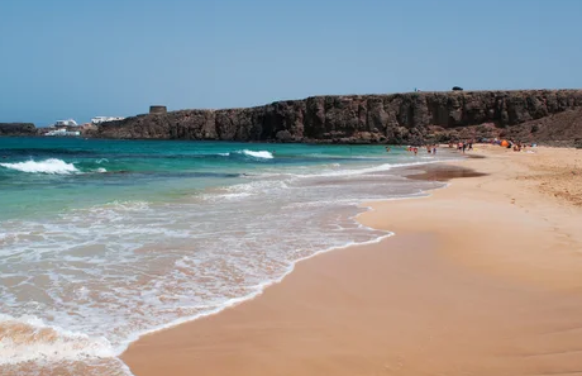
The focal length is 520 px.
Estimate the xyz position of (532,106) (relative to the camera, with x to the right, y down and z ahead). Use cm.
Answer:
(3387, -1136, 7538)

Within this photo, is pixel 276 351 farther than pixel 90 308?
No

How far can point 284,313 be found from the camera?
4.72 meters

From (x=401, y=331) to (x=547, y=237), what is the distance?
4.65 metres

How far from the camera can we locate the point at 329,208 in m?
12.2

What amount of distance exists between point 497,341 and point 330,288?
1935mm

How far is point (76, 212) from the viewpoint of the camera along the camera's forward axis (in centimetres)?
1116

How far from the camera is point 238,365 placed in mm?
3601

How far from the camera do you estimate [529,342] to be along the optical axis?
12.8 feet

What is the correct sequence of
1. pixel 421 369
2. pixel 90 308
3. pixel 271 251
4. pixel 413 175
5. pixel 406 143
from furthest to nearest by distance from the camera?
pixel 406 143, pixel 413 175, pixel 271 251, pixel 90 308, pixel 421 369

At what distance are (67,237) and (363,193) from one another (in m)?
9.53

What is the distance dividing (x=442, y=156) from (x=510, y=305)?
126 ft

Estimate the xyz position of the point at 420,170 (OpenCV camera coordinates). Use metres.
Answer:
(6.47, -0.88, 26.48)

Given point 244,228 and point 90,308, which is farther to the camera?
point 244,228

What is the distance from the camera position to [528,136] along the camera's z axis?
2709 inches

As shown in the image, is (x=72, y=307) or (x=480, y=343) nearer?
(x=480, y=343)

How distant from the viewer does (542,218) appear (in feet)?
31.5

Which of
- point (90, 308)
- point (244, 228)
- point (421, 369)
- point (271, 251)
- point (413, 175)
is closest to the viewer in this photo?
point (421, 369)

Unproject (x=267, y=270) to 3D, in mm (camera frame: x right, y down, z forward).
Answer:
(-283, 990, 6263)

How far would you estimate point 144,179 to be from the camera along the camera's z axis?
2176 cm

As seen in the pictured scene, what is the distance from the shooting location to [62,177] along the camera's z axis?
21799mm

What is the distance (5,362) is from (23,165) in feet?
84.0

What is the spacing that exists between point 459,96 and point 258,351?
82351mm
